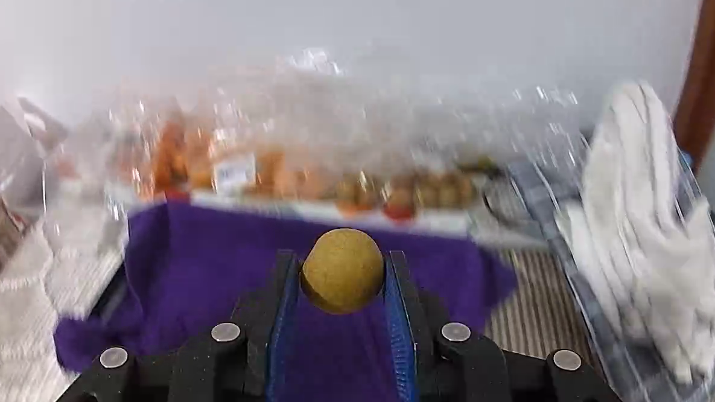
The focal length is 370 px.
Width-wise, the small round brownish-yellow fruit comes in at 2.7cm.
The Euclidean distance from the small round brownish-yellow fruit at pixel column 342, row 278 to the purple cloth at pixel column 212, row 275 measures 26.5cm.
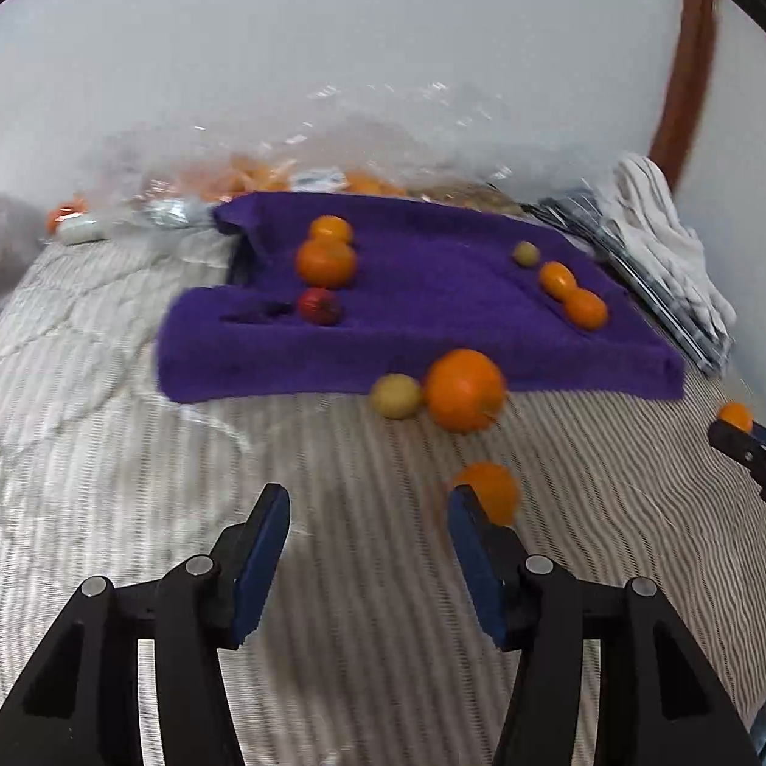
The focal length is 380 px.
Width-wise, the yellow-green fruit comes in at 2.6cm.
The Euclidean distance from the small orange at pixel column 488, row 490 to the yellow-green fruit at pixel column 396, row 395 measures 6.5cm.
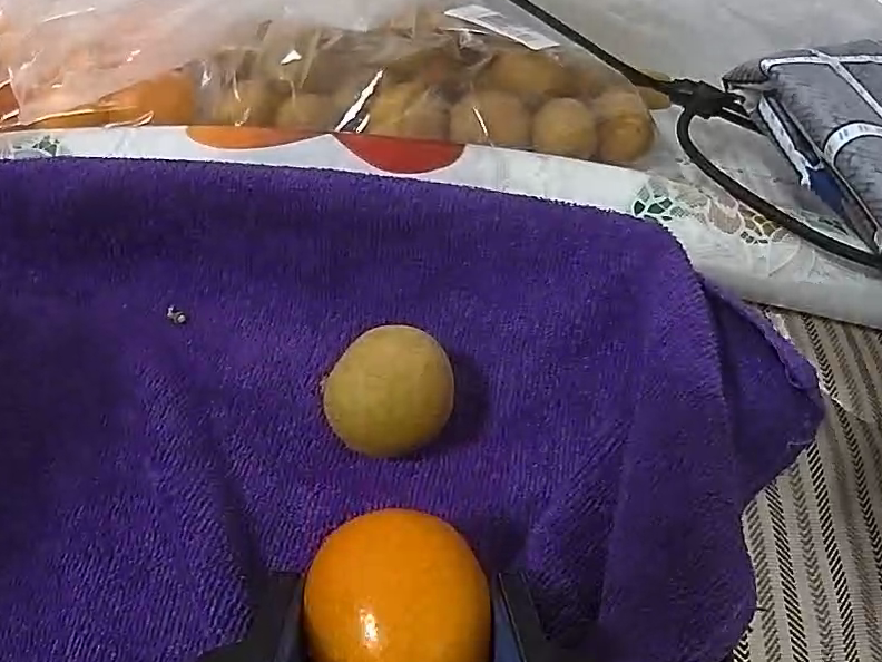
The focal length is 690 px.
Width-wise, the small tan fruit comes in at 2.7cm.
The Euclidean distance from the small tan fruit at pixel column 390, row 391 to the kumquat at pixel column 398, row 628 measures 5.0cm.
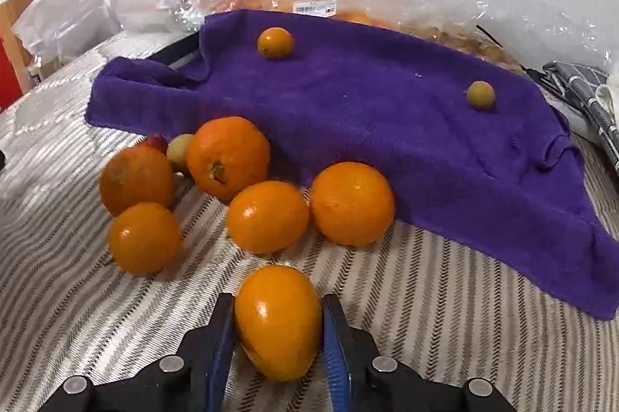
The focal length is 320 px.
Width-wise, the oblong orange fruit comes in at 2.9cm.
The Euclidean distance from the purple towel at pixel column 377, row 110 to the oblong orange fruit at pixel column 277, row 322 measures 17.7cm.
